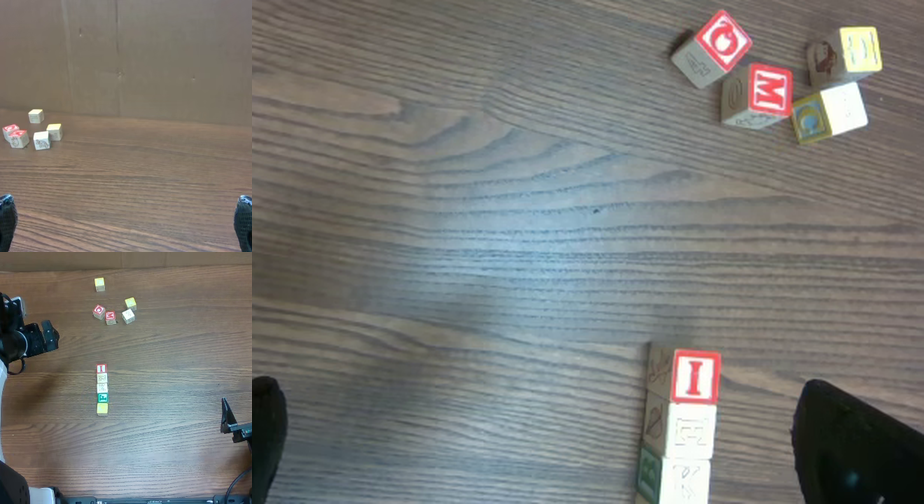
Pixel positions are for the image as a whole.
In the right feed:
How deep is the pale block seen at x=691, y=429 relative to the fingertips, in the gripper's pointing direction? 12.8 cm
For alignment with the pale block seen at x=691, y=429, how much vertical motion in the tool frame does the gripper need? down: 14.8 cm
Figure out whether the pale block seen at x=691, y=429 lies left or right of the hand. right
